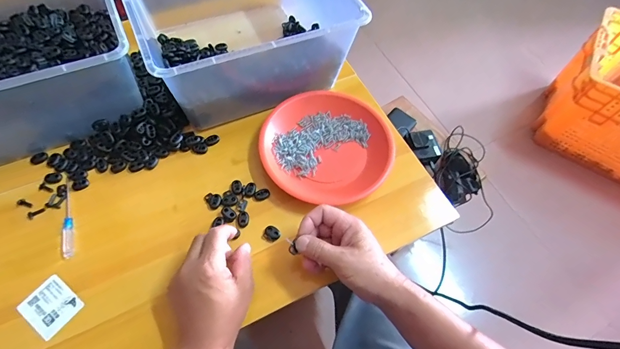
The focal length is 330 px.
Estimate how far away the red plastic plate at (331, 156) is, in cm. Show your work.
Opposite edges: (258, 147), (395, 147)
Physical size: about 20.5 cm
Size in the image = 395 - 258 = 137 px
Depth = focal length * physical size / size in the image = 330 * 20.5 / 137 = 49.4 cm
